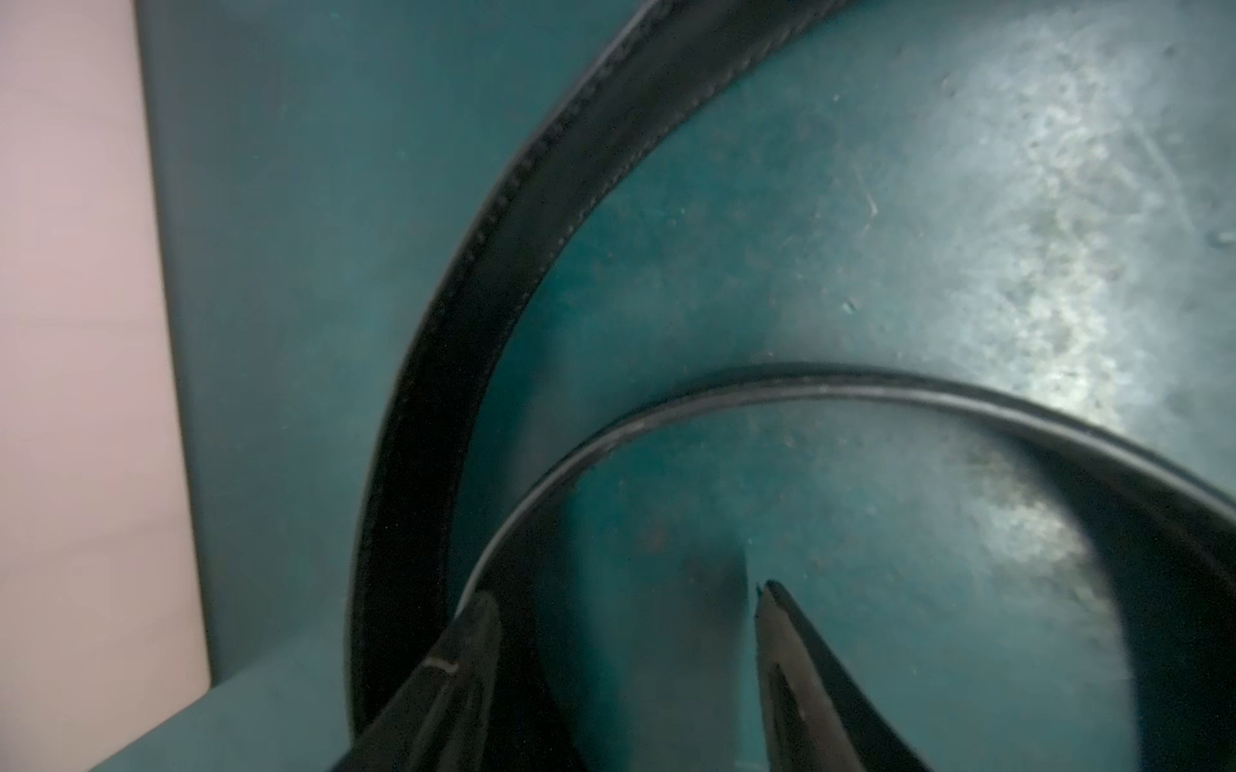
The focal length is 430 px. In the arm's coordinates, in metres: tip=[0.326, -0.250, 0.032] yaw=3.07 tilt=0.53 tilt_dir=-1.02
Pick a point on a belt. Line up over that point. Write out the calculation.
Belt: pixel (508, 261)
Spot straight below the gripper: (640, 575)
Gap right in the image ≈ -0.030 m
Gap up in the image ≈ 0.077 m
Image right, in the arm's axes = (cos(yaw), sin(yaw)) = (cos(3.07), sin(3.07)) = (-0.997, 0.072)
Image up, in the arm's axes = (-sin(yaw), cos(yaw)) = (-0.072, -0.997)
Move = gap right × image right + gap up × image up = -0.030 × (-0.997, 0.072) + 0.077 × (-0.072, -0.997) = (0.024, -0.079) m
Target = tip + move = (0.326, -0.250) + (0.024, -0.079) = (0.350, -0.329) m
Distance to move = √(0.024² + (-0.079)²) = 0.083 m
Already lined up (within 0.02 m)? 0.083 ≥ 0.02, so no
